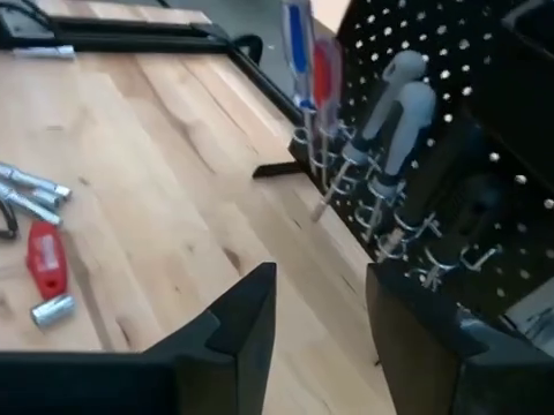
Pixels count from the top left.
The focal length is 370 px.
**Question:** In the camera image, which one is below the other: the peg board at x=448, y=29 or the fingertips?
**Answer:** the fingertips

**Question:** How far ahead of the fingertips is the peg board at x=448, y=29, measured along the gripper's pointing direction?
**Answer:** ~9.3in

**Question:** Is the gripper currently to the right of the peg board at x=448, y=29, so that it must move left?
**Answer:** nope

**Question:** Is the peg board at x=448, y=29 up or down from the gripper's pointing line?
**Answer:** up

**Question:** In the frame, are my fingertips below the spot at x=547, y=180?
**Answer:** yep

